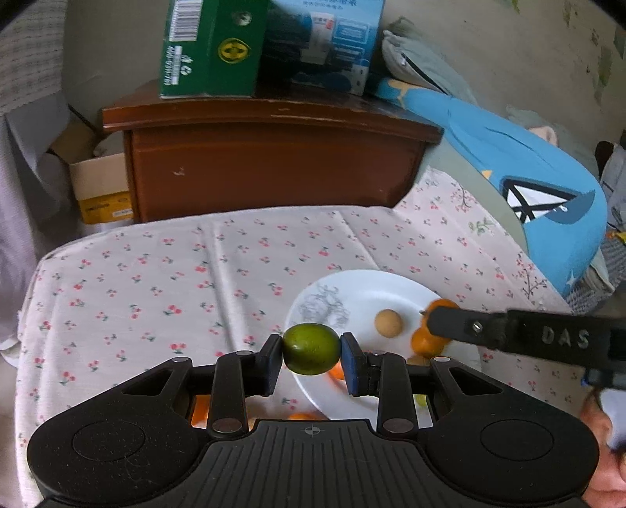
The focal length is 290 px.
- the cardboard box located at (100, 188) vs the white plate located at (354, 287) closest: the white plate
- d(the blue box located at (329, 43), the green box located at (211, 47)): 32.3 centimeters
- range to the green fruit located at (311, 349): 14.4 centimeters
- 3D dist pixel (378, 334) to pixel (157, 242): 27.9 centimeters
- farther from lens, pixel (255, 101) or the green box located at (211, 47): pixel (255, 101)
- pixel (157, 242) depth (from camera): 32.3 centimeters
- estimated depth of the cherry-print cloth located at (164, 281): 28.4 centimeters
- nearer to lens (the blue cushion located at (540, 188) / pixel (465, 175)): the blue cushion located at (540, 188)
